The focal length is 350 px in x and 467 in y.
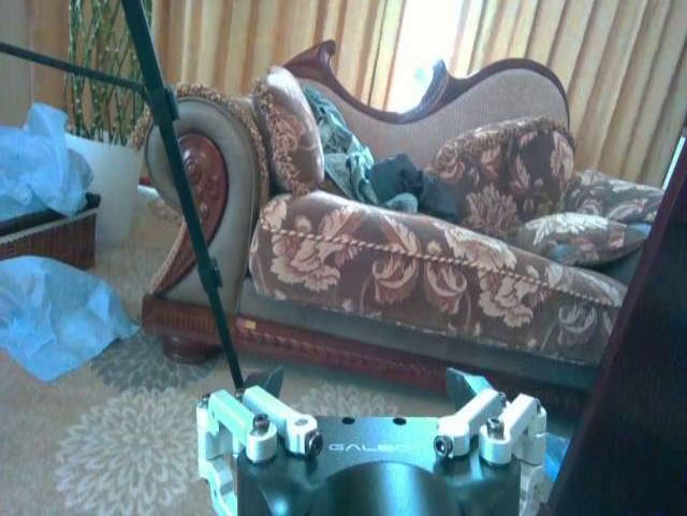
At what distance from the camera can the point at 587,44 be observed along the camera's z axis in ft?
8.327

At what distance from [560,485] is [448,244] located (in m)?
0.539

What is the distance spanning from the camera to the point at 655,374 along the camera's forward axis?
78.5 cm

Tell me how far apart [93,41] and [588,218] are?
7.983ft

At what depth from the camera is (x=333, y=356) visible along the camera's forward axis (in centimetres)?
110.4

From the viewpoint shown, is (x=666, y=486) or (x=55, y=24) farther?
(x=55, y=24)

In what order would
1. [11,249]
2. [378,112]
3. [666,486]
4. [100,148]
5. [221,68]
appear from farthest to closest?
[221,68]
[378,112]
[100,148]
[11,249]
[666,486]

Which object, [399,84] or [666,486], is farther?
[399,84]

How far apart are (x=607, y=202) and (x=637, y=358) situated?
0.935m

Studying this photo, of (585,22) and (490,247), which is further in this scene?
(585,22)

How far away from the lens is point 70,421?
83.3cm

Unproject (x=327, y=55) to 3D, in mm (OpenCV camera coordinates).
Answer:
(-104, -786, 1781)

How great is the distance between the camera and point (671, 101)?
271.3 centimetres

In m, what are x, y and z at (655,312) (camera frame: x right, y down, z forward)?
(0.663, 0.083, 0.750)

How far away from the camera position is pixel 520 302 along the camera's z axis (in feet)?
3.439

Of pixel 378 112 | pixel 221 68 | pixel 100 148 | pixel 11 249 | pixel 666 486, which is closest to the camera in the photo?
pixel 666 486

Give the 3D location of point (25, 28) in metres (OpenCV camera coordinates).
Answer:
(-1.782, -0.960, 1.927)

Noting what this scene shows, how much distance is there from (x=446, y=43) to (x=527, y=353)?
1833 millimetres

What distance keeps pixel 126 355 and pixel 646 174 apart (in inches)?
142.82

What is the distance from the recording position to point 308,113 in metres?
1.172

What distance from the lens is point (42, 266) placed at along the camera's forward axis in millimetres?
1017

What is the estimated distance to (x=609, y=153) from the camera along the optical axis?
8.984ft

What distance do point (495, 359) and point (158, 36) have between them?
7.605 feet
